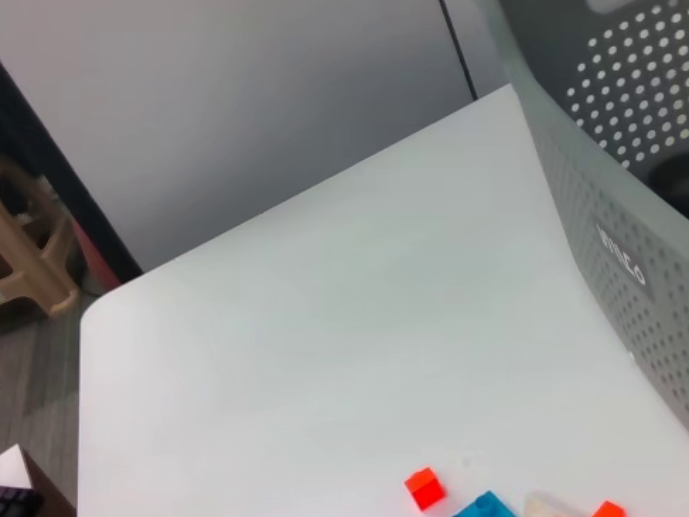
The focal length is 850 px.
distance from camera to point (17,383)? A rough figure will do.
The camera is 94 in from point (17,383).

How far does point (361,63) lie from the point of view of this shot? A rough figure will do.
The camera is 34 in from point (361,63).

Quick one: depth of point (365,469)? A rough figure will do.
19 in from the camera.

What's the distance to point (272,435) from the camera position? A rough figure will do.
Looks like 21 in.

